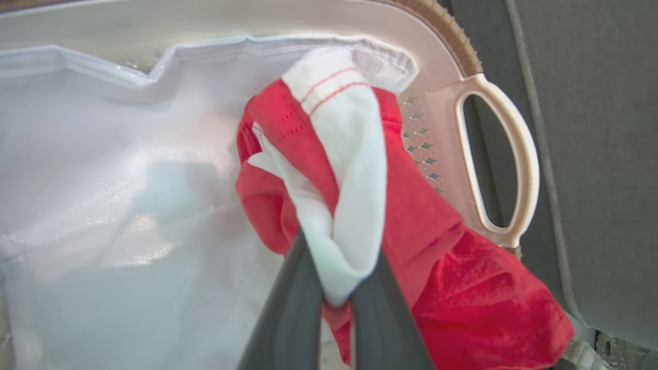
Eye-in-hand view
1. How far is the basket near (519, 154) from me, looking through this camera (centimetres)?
15.0 cm
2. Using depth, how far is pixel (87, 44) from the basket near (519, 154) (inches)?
8.8 in
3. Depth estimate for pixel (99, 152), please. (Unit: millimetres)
132 mm
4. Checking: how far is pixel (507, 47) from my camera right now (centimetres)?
25.6 cm
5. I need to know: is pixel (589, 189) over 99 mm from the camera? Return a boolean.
True
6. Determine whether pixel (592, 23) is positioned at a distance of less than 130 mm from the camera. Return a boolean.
False
